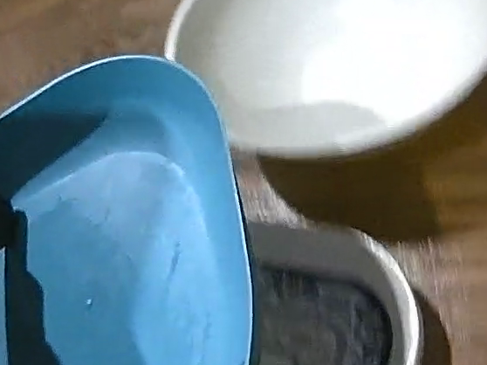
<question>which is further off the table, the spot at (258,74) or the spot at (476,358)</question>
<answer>The spot at (258,74) is higher.</answer>
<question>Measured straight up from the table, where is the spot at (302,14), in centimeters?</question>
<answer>Its height is 2.3cm.</answer>
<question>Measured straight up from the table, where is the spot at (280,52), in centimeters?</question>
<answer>It's 1.8cm up.</answer>
